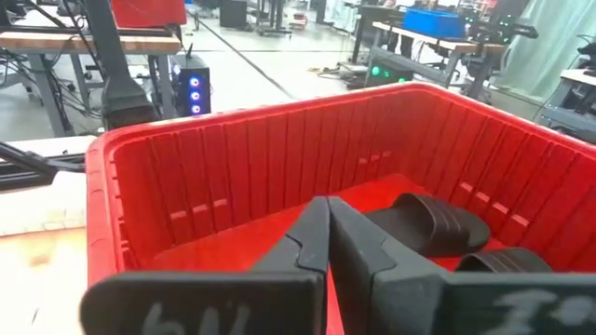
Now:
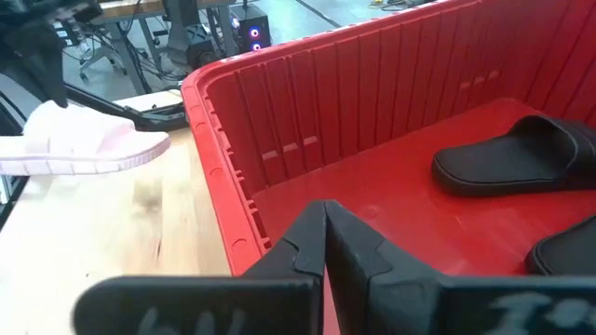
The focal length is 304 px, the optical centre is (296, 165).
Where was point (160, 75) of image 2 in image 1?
[85, 112]
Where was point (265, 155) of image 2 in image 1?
[174, 215]
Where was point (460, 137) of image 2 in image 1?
[358, 205]
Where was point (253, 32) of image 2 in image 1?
[194, 81]
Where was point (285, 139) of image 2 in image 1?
[195, 200]
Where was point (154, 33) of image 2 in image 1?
[86, 67]
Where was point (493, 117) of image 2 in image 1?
[386, 189]
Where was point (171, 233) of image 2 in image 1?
[57, 295]
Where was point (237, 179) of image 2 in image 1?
[121, 249]
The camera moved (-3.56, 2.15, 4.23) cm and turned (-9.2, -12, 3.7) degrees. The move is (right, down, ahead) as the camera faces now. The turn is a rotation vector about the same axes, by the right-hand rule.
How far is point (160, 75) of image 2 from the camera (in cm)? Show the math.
Same point in image 1: (85, 112)
Lens distortion: small
With the camera's turn undone = (85, 112) rotated by (9.2, 12, -3.7) degrees = (159, 80)
Disparity in y = 80 - 75 = 5 px, too small to triangulate
Depth ≈ 216.4 cm
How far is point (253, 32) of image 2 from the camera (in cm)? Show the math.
Same point in image 1: (194, 81)
Lens distortion: small
With the camera's turn undone = (194, 81) rotated by (9.2, 12, -3.7) degrees = (251, 36)
Disparity in y = 36 - 32 = 4 px, too small to triangulate
Depth ≈ 227.3 cm
